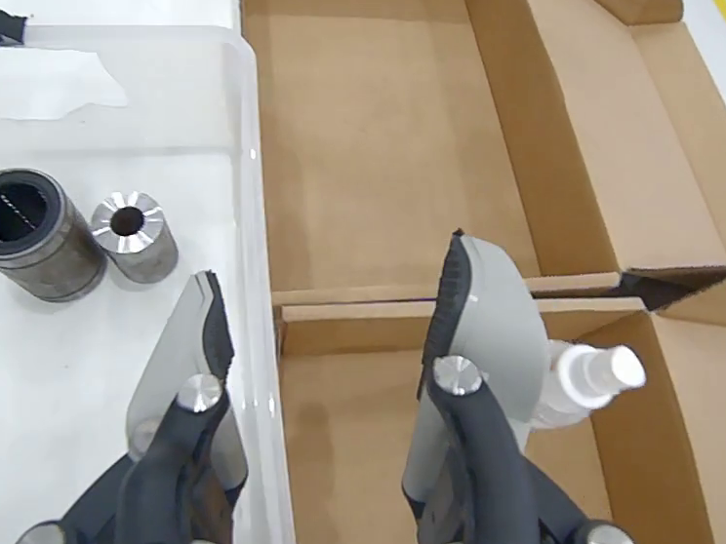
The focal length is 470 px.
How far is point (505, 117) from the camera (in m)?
0.379
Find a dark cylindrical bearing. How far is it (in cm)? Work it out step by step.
Position in the image: (22, 247)
Edges: (5, 275), (65, 193)
Size in pixels = √((65 − 5)² + (275 − 193)²) = 102 px
Real size ≈ 5.2 cm
Distance = focal length × real size / size in pixels = 470 × 5.2 / 102 = 24.0 cm
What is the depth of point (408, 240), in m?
0.334
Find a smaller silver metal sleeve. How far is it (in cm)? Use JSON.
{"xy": [133, 239], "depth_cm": 25.4}
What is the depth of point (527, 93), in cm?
35.4
